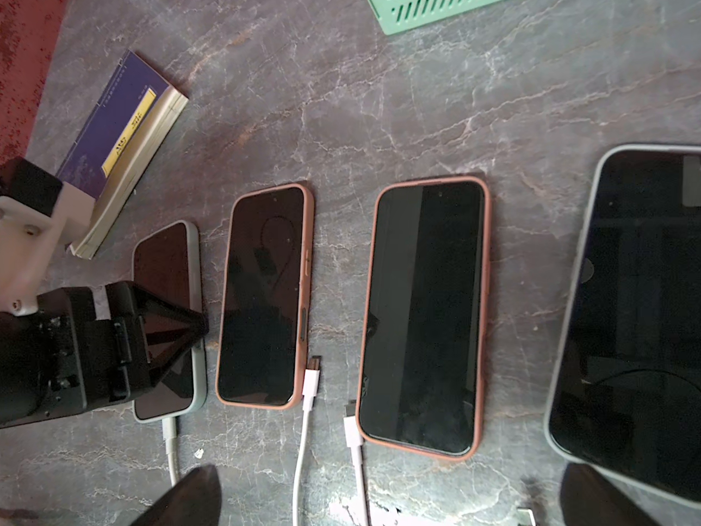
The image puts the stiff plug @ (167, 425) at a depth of 11.7 in.
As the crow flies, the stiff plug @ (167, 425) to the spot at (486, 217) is 11.0 in.
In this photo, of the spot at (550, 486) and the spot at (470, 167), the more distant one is the spot at (470, 167).
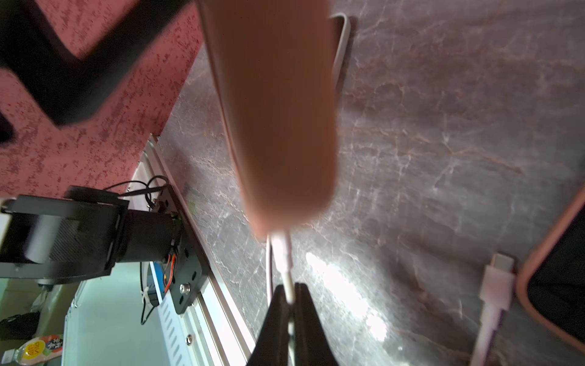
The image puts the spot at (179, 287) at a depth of 10.2 in.
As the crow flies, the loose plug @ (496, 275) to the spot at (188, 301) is 11.1 in.
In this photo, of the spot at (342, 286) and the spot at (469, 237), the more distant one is the spot at (342, 286).
